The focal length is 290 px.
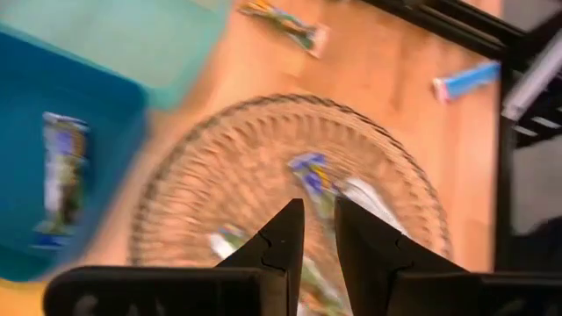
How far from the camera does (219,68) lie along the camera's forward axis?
0.375 meters

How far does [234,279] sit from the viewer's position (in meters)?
0.034

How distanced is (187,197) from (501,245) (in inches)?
16.73

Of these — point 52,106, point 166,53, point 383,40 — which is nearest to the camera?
point 52,106

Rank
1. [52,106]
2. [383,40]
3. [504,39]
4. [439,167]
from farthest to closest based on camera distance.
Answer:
[504,39] > [383,40] > [439,167] > [52,106]

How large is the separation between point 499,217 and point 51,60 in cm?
58.3

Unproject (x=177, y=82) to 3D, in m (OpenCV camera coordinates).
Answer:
(-0.132, -0.098, 0.355)

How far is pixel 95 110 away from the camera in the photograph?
32.3 cm

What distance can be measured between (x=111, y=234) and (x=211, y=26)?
0.290 meters

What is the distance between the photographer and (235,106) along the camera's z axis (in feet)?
1.183

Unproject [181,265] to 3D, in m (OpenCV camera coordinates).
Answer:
(-0.106, 0.108, 0.293)

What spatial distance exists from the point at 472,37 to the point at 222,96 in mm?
443

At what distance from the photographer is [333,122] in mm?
384

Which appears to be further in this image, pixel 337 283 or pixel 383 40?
pixel 383 40

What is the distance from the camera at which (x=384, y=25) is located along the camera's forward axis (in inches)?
18.36

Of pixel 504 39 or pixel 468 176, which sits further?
pixel 504 39

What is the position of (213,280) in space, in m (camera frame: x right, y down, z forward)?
(-0.008, 0.015, 0.034)

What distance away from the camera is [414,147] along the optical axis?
40.8 cm

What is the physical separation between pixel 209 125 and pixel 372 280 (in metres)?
0.308

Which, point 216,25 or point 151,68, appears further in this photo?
point 216,25

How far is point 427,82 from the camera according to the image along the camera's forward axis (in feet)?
1.479

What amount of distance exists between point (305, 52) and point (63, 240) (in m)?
0.366

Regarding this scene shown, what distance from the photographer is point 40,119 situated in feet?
1.009
